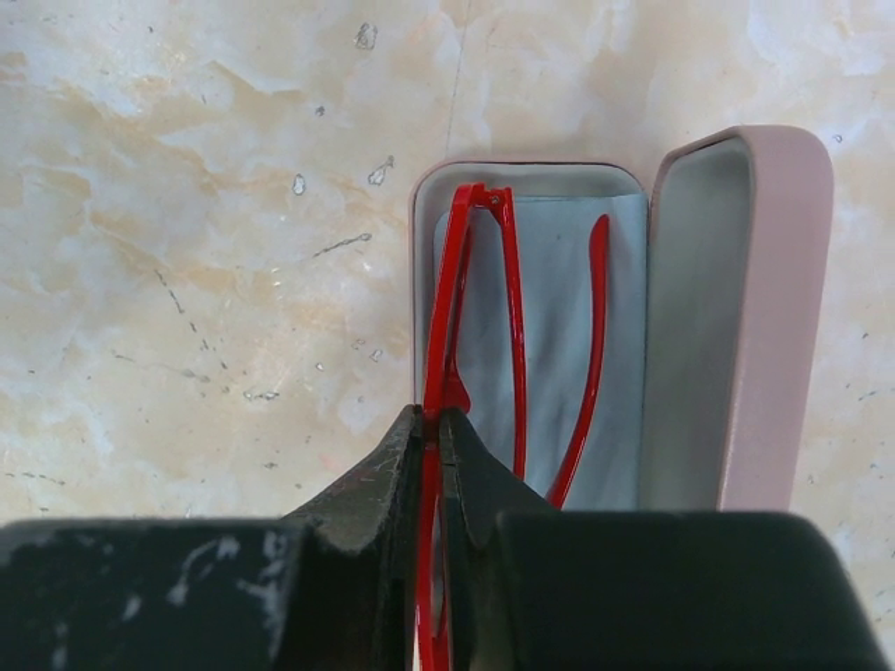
1. Is the light blue cloth @ (x=554, y=227) to the gripper's left or to its right?
right
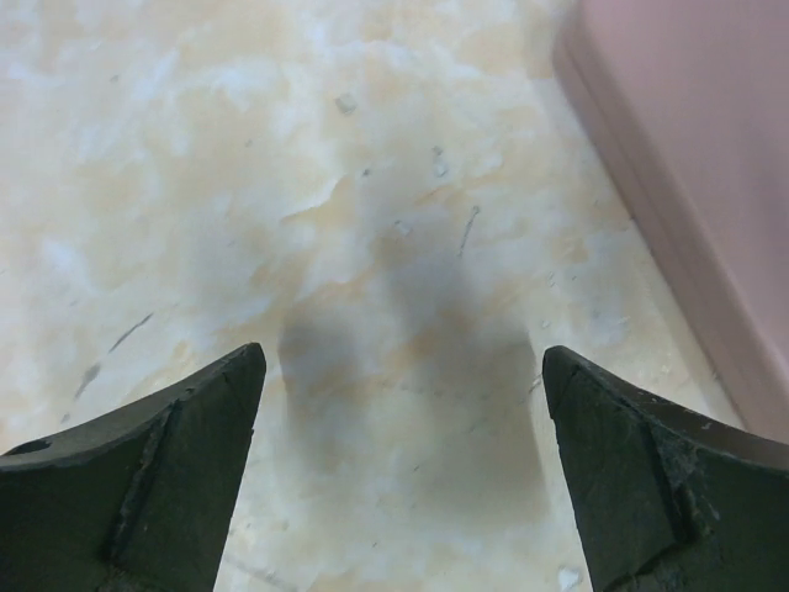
2. Is the pink case @ (x=674, y=83) to the gripper's left or to its right?
right
